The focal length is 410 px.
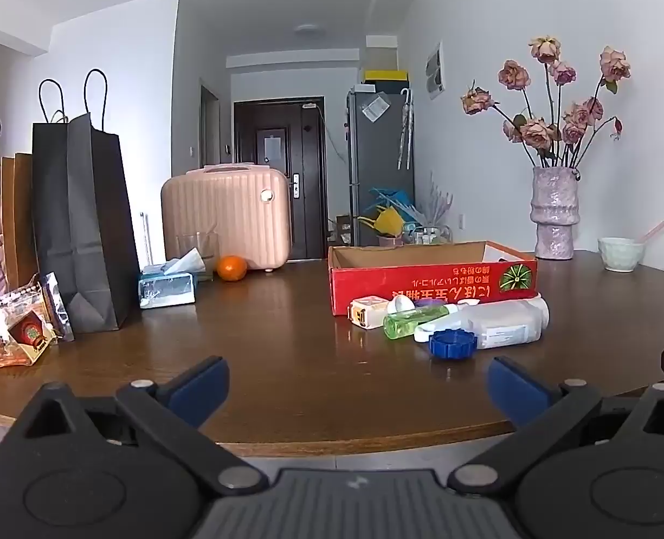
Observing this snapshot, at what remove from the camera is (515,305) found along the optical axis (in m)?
0.460

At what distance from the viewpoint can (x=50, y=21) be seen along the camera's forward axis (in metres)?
2.497

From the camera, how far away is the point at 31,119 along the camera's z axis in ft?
8.874

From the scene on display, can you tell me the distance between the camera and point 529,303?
1.492 ft

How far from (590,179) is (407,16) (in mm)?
2916

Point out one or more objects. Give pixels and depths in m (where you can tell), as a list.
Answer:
- pink suitcase (226,215): 0.885 m
- drinking glass (199,242)
- small cream carton (371,310): 0.523 m
- green bottle (416,320): 0.493 m
- tissue pack (166,285): 0.660 m
- black paper bag (80,222): 0.509 m

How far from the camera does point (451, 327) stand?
1.537 feet

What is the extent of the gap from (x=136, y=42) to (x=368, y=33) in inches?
92.84

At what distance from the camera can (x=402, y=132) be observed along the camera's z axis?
10.962 feet

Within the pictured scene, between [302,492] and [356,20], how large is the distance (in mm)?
4336

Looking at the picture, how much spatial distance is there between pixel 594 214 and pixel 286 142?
14.677 feet

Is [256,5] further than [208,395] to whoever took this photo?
Yes

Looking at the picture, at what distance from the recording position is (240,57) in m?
4.468

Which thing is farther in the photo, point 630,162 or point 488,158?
point 488,158

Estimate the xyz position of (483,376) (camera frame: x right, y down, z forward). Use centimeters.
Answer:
(14.8, 10.6, 37.1)

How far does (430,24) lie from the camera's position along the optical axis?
2.492 meters

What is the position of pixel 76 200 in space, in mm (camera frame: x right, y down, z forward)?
(-378, -98, 505)

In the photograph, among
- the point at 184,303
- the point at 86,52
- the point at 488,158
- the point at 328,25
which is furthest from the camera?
the point at 328,25
